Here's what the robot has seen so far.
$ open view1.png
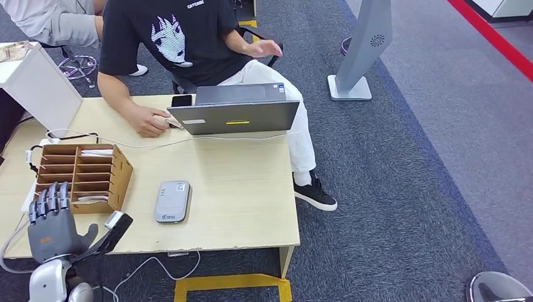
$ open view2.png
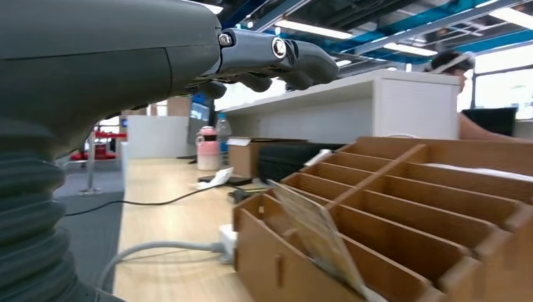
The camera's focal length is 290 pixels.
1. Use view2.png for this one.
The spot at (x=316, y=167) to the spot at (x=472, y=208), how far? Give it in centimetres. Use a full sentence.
Between the spot at (x=316, y=167) and the spot at (x=472, y=208), the distance is 16.1 centimeters.
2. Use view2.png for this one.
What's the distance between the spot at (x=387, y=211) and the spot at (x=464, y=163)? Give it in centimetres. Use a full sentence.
The spot at (x=464, y=163) lies at a distance from the spot at (x=387, y=211) of about 7.9 centimeters.
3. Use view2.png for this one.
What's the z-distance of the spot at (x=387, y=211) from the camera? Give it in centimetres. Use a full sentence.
The distance from the camera to the spot at (x=387, y=211) is 20.8 centimeters.
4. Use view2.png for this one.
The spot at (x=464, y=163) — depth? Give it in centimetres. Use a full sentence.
The camera sees the spot at (x=464, y=163) at a depth of 22.9 centimeters.
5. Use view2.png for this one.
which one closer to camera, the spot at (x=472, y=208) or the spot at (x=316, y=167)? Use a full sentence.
Of the spot at (x=472, y=208) and the spot at (x=316, y=167), the camera is closer to the spot at (x=472, y=208).
